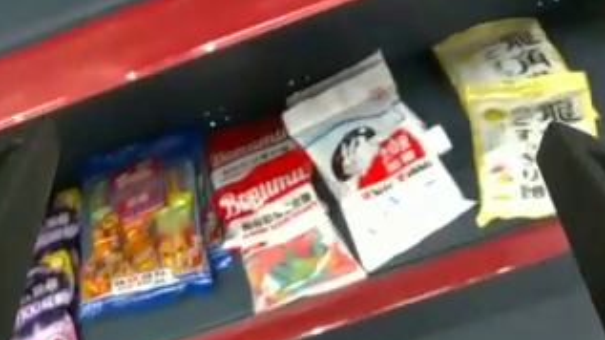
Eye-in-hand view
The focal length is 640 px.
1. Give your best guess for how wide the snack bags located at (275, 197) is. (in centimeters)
Around 11cm, I'd say.
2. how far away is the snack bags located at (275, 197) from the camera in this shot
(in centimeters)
I'd estimate 73cm.
